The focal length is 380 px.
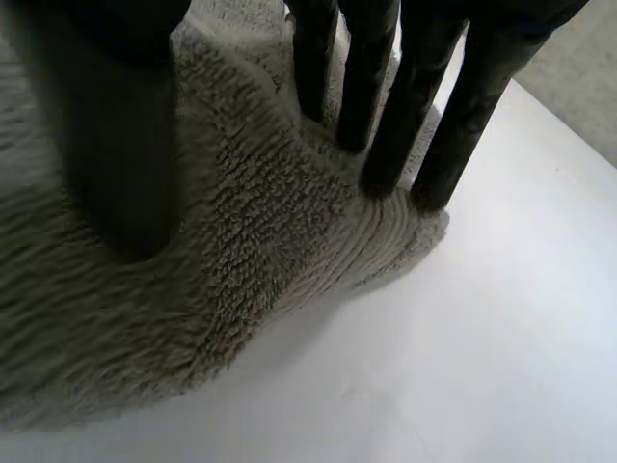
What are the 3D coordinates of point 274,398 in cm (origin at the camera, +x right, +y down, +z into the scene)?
(-1.0, 5.6, 12.4)

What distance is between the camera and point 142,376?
0.098m

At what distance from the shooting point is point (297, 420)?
4.88 inches

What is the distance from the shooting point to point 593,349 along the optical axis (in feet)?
0.722

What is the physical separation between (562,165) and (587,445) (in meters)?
0.304

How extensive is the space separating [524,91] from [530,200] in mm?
313

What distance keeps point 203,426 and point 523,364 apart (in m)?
0.158

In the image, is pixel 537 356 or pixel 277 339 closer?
pixel 277 339

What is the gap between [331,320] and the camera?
0.489ft

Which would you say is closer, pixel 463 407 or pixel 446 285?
pixel 463 407

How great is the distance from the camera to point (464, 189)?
0.848 feet

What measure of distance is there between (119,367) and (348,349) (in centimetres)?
8.2

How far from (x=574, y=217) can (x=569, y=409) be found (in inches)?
7.46

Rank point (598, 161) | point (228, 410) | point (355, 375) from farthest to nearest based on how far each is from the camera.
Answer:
1. point (598, 161)
2. point (355, 375)
3. point (228, 410)

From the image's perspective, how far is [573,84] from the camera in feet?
1.633

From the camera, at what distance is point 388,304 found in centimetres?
16.7

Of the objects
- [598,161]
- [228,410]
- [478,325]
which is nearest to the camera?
[228,410]

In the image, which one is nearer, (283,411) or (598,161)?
(283,411)

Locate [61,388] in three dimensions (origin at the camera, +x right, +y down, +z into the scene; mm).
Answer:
(-59, 39, 91)

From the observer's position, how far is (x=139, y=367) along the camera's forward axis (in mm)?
98

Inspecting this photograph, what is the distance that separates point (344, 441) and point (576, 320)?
181mm

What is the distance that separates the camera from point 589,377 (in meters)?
0.205

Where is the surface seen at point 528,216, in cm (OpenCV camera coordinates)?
(16.4, -0.9, 27.7)
